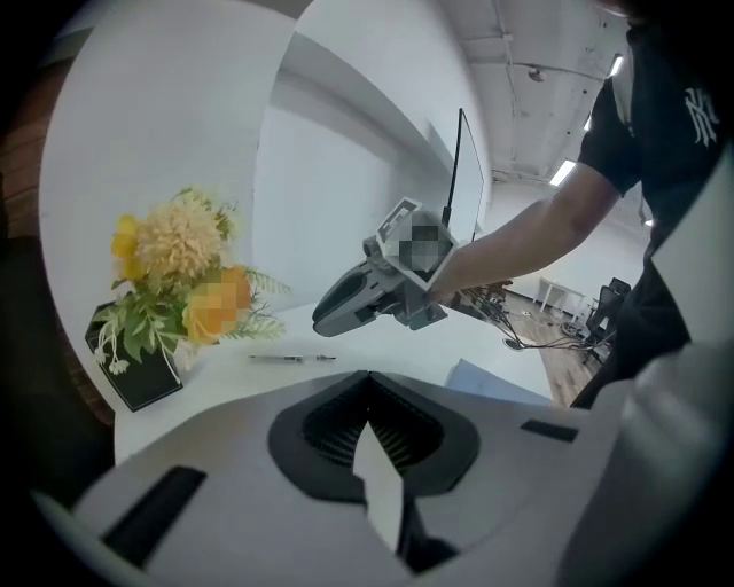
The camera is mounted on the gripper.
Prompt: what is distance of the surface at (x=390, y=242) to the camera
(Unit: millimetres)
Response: It's about 157 mm away.

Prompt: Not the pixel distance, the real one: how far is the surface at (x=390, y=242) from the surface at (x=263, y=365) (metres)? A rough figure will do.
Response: ~0.26 m

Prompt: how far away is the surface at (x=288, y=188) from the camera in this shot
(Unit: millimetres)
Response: About 459 mm.

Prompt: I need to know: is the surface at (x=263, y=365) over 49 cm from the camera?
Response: no

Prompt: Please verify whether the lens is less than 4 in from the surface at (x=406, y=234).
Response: no

